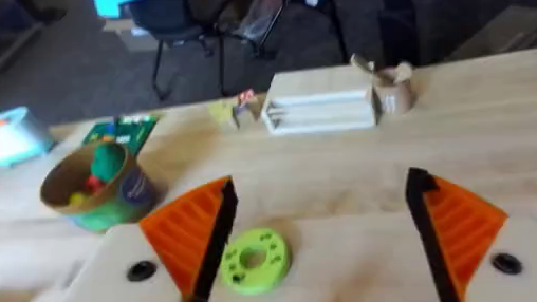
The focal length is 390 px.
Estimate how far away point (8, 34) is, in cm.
382.9
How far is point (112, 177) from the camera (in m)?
0.59
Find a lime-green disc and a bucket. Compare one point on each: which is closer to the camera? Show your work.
Lime-green disc: pixel (256, 259), depth ~ 50.7 cm
Bucket: pixel (124, 200), depth ~ 57.7 cm
Comparison: 50.7 < 57.7
Closer: lime-green disc
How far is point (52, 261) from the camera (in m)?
0.61
